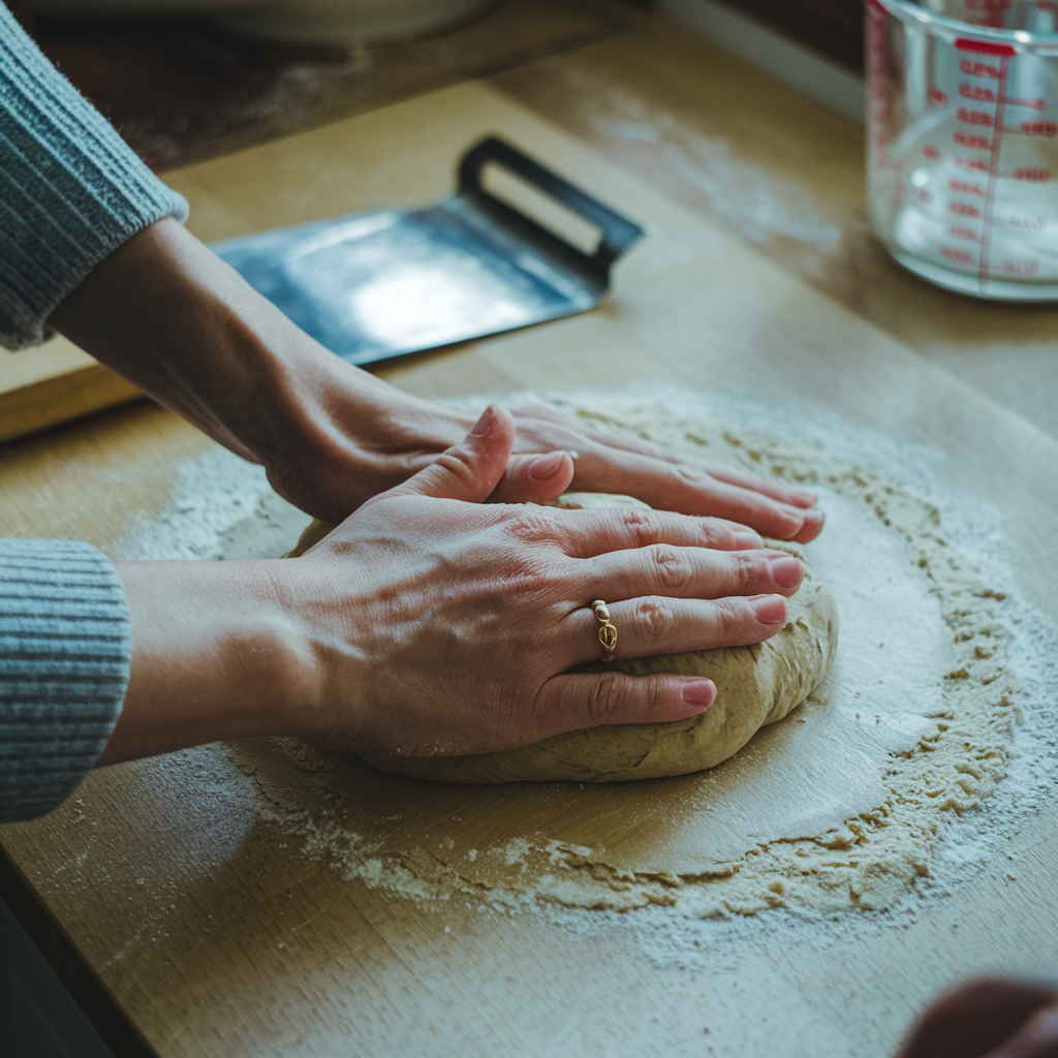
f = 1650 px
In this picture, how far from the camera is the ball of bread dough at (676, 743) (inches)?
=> Approx. 20.9 in.
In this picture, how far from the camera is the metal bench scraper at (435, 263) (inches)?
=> Approx. 29.4 in.
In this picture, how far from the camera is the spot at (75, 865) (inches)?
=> Approx. 20.3 in.
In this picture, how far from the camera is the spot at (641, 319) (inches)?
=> Approx. 29.2 in.
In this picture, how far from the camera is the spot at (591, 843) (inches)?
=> Approx. 20.6 in.
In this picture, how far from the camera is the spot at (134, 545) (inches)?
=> Approx. 24.4 in.
